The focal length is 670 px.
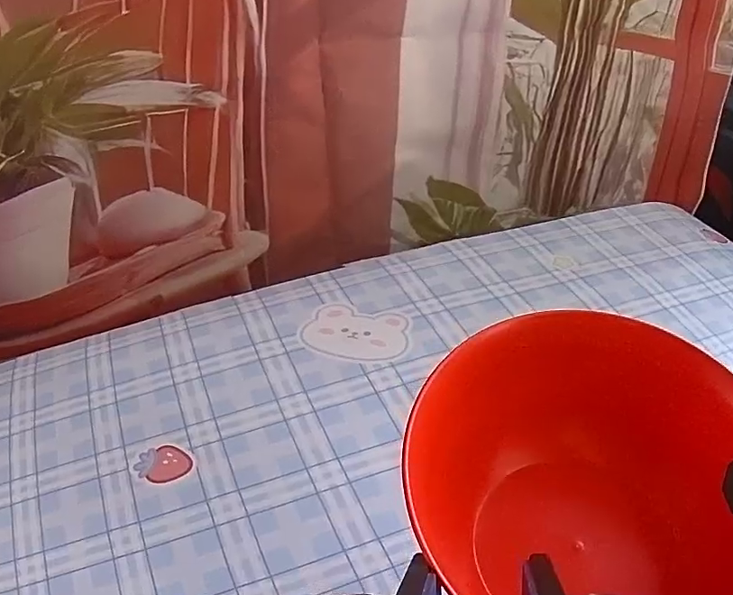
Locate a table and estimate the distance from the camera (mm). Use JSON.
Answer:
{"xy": [149, 387], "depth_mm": 374}

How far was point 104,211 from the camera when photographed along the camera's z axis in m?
0.485

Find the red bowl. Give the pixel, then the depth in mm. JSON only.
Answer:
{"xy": [600, 468], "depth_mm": 192}

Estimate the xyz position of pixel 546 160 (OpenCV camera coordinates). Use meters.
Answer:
(0.170, -0.136, 0.632)

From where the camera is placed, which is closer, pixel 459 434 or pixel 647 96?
pixel 459 434

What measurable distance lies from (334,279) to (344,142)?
0.476 ft

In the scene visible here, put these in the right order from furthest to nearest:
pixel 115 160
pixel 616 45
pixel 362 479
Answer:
pixel 616 45 → pixel 115 160 → pixel 362 479

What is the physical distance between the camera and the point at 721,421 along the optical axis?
6.97 inches

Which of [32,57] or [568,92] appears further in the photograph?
[568,92]

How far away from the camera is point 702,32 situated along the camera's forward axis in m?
0.592

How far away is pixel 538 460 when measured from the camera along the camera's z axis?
0.192m

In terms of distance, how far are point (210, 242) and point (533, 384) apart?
0.405 metres

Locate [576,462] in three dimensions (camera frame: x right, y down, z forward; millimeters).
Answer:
(63, 49, 193)

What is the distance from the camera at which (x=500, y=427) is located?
0.616ft

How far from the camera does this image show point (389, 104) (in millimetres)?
539

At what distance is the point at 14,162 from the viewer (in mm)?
427

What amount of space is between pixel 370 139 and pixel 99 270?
9.49 inches

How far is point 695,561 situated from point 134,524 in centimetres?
24.8

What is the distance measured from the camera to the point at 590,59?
0.572 meters
